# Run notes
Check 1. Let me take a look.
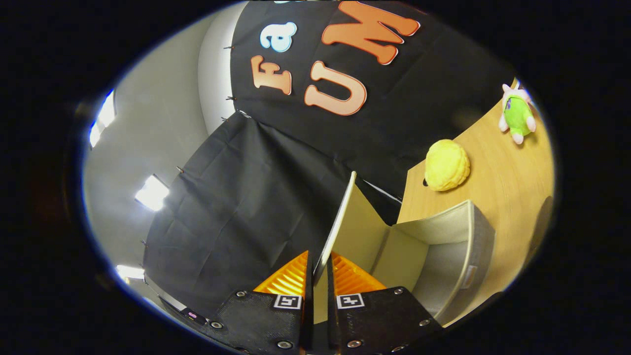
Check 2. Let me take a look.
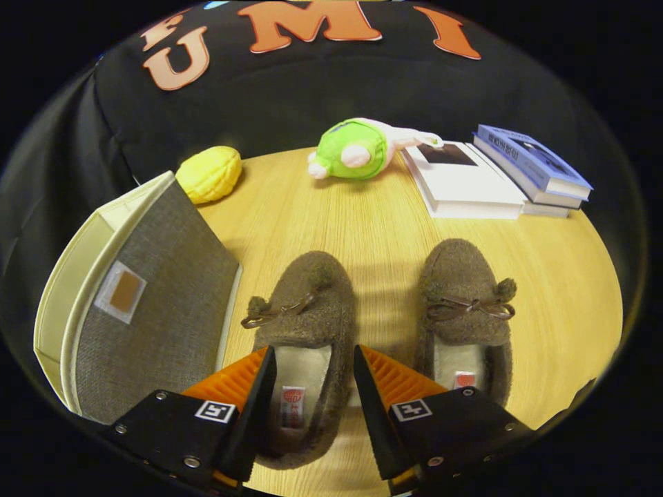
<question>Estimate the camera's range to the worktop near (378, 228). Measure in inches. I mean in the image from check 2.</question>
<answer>Its depth is about 12.2 inches.</answer>
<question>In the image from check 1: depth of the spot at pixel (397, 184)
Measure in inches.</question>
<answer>38.2 inches from the camera.</answer>
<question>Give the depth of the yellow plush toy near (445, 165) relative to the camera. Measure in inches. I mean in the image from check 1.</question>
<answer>Close to 13.4 inches.</answer>
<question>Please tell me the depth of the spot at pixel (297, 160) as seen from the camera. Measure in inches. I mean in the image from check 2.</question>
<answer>Approximately 20.2 inches.</answer>
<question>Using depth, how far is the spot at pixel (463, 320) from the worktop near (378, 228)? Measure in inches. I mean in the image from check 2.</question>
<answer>About 8.1 inches apart.</answer>
